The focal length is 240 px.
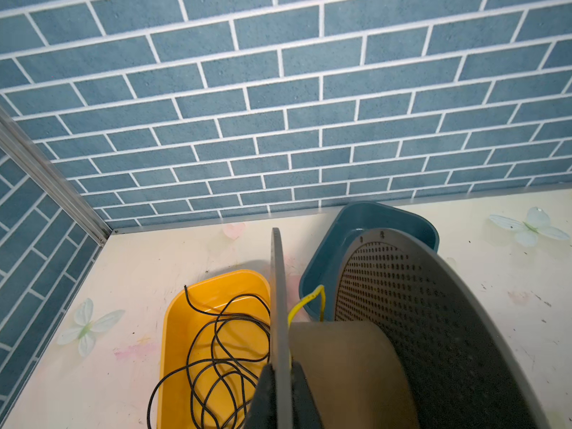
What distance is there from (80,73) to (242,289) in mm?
419

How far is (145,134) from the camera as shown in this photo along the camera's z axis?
1.522 feet

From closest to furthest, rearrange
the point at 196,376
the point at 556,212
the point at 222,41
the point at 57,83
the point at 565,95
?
the point at 196,376 < the point at 222,41 < the point at 57,83 < the point at 565,95 < the point at 556,212

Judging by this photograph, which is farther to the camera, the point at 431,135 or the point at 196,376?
the point at 431,135

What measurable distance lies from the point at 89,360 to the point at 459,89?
2.463ft

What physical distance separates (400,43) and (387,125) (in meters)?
0.119

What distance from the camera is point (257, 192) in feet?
1.845

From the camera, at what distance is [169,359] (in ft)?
1.036

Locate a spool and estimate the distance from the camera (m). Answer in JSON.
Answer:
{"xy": [429, 315], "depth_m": 0.095}

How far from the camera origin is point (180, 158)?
499mm

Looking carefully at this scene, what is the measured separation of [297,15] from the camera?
35.7 cm

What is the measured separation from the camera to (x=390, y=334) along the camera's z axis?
0.121 m

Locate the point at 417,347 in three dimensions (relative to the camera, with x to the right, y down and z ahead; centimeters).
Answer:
(5.6, 5.4, 10.1)

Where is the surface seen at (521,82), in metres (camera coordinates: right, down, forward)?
(0.383, -0.199, 0.422)

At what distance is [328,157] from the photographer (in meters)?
0.503

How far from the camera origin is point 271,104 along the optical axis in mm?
433

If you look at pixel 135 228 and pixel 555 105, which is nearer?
pixel 555 105

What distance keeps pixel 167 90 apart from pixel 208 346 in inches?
15.76

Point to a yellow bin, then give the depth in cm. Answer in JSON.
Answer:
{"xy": [176, 334], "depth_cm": 34.9}
